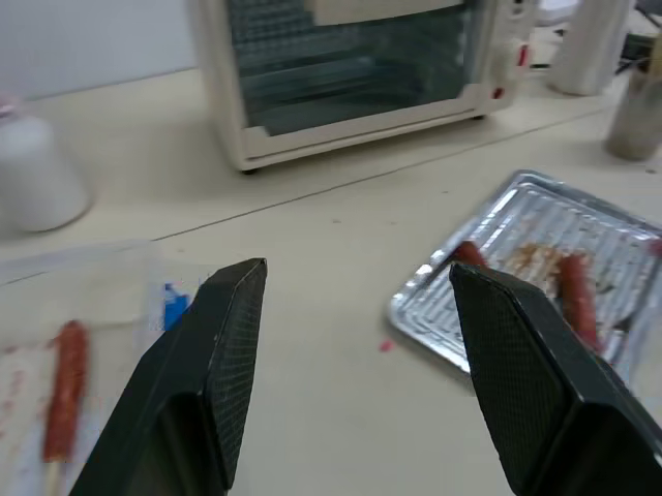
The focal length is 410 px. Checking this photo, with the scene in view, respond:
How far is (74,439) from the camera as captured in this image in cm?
24.3

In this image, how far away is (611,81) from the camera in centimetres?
50.8

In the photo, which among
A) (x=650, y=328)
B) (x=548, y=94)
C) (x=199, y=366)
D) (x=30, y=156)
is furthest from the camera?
(x=548, y=94)

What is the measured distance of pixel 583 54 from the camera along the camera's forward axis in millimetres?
509

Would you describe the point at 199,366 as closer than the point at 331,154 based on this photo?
Yes

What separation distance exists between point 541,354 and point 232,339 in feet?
0.167

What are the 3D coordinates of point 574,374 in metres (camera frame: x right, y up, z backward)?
(0.037, -0.018, -0.060)

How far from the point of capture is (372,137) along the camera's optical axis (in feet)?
1.380

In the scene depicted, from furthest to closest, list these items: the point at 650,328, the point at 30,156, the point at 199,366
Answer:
the point at 30,156
the point at 650,328
the point at 199,366

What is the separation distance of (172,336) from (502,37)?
1.463ft

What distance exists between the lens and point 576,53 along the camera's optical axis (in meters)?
0.514

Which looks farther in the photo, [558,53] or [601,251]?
[558,53]

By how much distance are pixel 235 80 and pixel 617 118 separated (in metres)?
0.393

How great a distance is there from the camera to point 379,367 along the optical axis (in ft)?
0.833

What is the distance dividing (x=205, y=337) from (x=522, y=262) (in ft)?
0.999

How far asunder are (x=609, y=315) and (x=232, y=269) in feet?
0.964

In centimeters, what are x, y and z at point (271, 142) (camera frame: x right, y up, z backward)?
(-5.2, 10.5, -39.3)

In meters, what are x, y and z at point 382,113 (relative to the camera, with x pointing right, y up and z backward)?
(0.057, 0.140, -0.411)

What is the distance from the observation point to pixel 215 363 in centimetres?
6.3

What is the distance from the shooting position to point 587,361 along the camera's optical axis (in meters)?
0.062

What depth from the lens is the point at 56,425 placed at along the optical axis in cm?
24.7

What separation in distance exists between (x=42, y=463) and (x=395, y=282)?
0.800 feet

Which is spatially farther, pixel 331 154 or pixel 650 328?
pixel 331 154
